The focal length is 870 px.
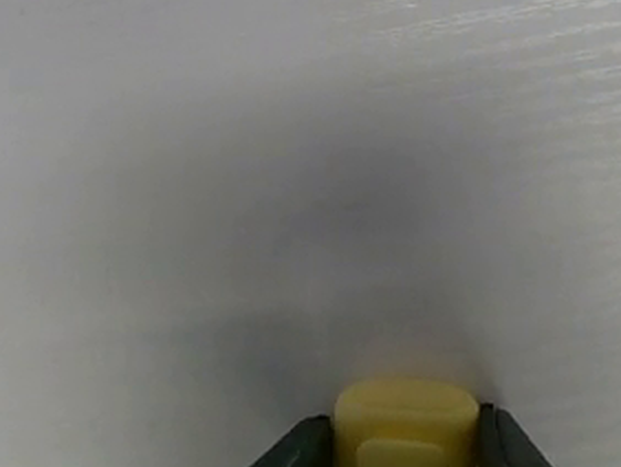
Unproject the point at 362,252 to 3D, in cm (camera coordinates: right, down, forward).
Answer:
(0.8, 0.3, 13.9)

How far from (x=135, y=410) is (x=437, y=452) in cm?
5.6

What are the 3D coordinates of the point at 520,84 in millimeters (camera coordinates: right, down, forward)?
(31, -22, 127)

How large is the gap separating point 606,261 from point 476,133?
0.029m

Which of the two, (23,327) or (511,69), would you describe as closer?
(511,69)

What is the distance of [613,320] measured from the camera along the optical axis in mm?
136

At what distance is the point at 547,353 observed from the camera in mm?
139

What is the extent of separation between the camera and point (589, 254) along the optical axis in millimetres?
133

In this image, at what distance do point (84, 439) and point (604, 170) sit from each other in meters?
0.100

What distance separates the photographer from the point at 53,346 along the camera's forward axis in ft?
0.500

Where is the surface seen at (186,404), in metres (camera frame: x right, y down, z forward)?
(-0.021, 0.030, 0.152)

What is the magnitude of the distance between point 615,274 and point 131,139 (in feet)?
0.255

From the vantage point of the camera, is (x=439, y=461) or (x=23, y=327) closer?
(x=439, y=461)

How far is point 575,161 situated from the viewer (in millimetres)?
129

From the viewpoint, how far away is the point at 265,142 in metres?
0.136

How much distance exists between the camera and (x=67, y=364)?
0.502ft

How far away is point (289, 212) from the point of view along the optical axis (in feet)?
0.455

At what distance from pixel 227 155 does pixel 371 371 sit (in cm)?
4.2

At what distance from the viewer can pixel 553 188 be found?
5.15 inches

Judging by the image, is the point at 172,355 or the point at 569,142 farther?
the point at 172,355
